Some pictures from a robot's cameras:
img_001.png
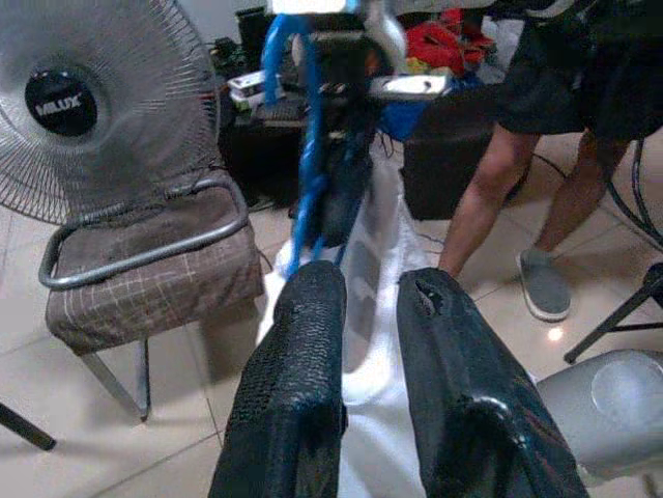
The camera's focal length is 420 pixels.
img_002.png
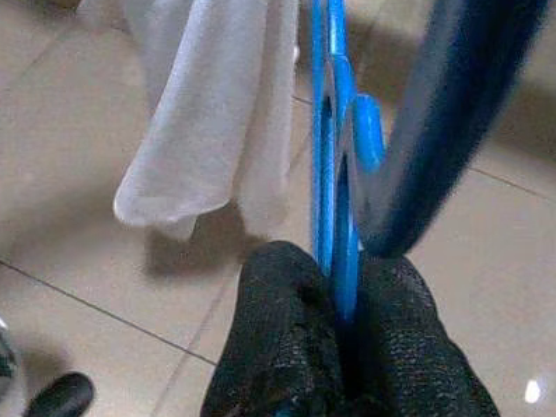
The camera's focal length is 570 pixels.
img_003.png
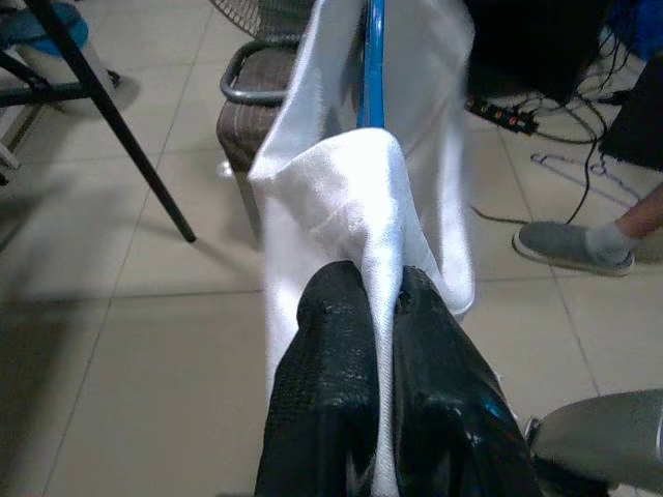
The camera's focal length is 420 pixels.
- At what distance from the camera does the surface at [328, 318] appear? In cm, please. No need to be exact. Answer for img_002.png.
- The surface at [328, 318] has a depth from the camera of 7 cm.
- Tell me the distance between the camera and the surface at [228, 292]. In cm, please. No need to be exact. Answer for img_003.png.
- The camera depth at the surface at [228, 292] is 104 cm.
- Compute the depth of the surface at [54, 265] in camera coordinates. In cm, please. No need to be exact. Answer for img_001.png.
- The range from the camera to the surface at [54, 265] is 84 cm.
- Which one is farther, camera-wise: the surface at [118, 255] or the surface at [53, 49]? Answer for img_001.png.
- Of the surface at [118, 255] and the surface at [53, 49], the more remote from the camera is the surface at [118, 255].
